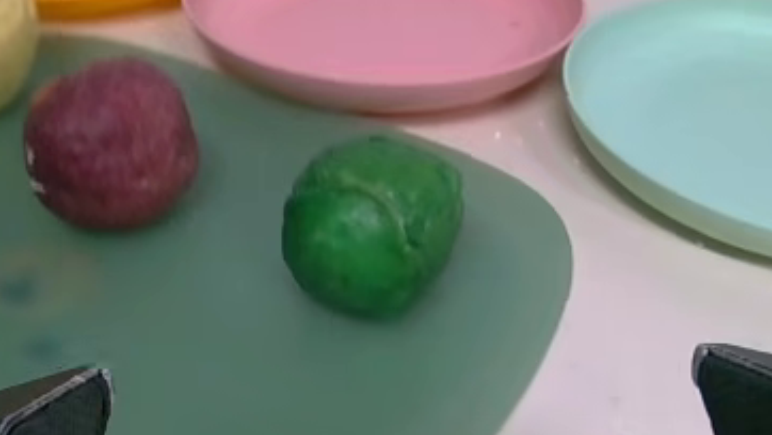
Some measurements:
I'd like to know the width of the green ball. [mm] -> 49 mm, roughly.
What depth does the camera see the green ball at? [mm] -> It's roughly 236 mm from the lens.
